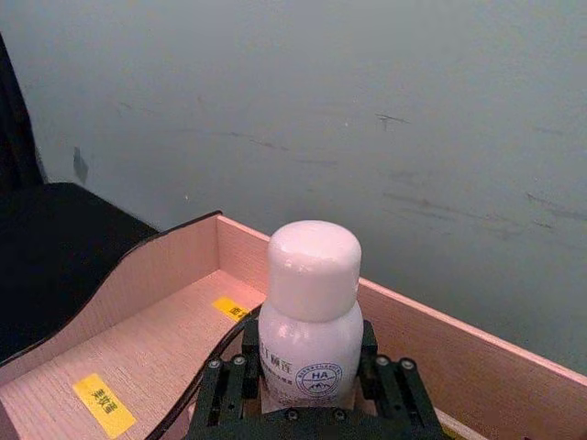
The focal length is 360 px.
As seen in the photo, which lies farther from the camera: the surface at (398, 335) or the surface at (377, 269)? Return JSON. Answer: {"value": "surface at (377, 269)"}
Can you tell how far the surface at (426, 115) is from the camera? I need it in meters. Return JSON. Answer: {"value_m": 0.254}
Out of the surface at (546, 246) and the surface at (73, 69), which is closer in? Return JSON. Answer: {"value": "surface at (546, 246)"}
